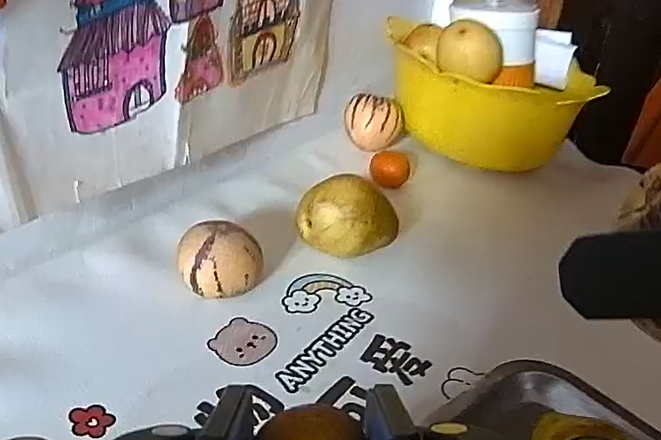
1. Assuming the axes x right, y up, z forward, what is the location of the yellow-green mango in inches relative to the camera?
(1.0, 0.8, 16.3)
